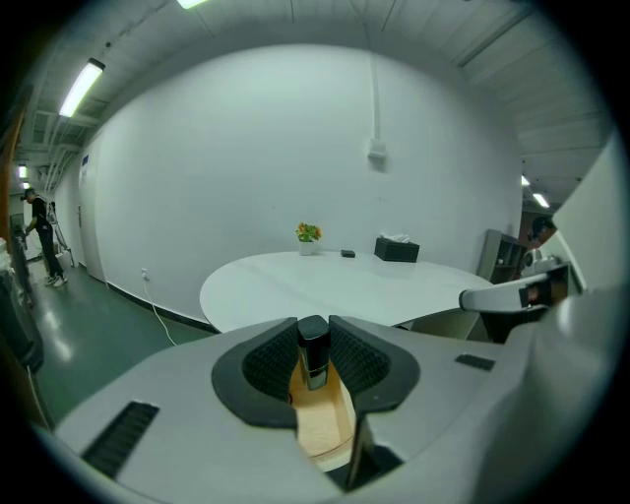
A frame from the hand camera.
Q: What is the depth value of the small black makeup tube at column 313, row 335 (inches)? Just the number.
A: 3.9
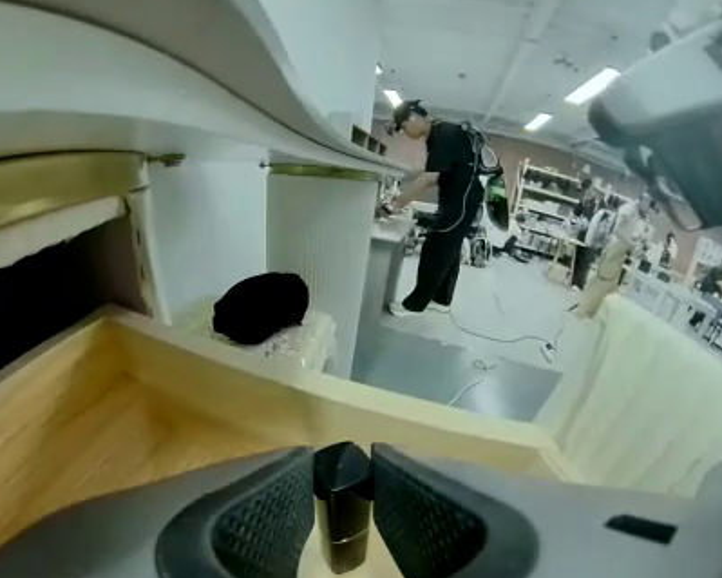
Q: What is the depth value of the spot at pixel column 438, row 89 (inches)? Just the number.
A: 172.3
